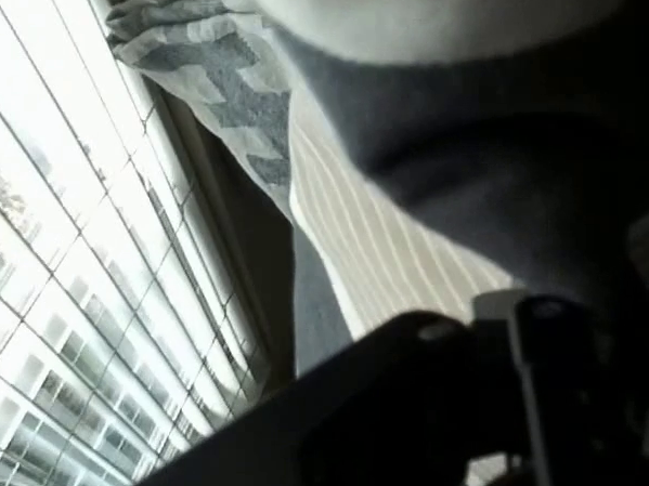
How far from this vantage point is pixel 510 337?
120mm

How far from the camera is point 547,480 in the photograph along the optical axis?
8.1cm

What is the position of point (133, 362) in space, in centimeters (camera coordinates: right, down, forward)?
(-21.9, 13.8, 97.0)

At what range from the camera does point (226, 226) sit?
102.2 centimetres

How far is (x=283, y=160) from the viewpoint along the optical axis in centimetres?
75.1

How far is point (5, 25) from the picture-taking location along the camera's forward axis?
0.573 meters

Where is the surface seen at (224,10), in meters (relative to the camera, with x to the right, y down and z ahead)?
(-0.074, -0.176, 0.603)

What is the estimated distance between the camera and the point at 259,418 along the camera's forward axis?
0.339 ft

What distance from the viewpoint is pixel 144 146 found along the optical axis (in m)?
0.811

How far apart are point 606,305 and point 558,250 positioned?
0.046ft

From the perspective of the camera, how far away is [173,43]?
647mm

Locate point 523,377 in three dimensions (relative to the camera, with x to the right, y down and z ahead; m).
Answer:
(0.026, 0.017, 0.102)

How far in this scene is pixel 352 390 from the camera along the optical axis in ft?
0.350
